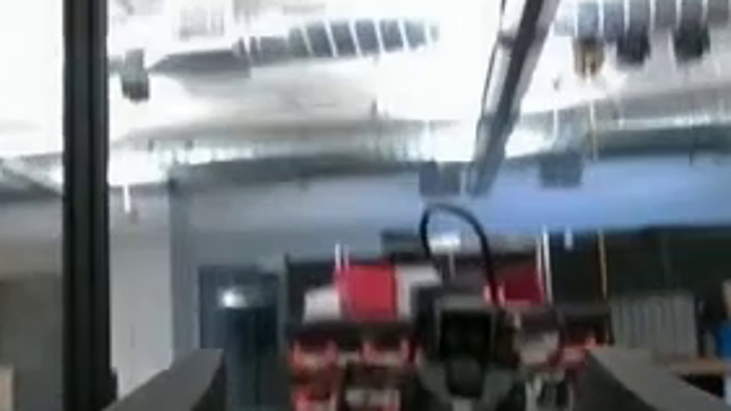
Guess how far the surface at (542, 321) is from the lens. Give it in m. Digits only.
2.193

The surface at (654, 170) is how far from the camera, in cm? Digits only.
471.1

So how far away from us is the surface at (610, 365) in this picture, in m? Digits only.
0.097

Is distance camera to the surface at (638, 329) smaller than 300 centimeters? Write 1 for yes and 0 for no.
0

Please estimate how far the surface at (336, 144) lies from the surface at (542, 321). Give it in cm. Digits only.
279.4

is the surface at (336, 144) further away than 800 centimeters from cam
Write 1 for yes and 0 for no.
0

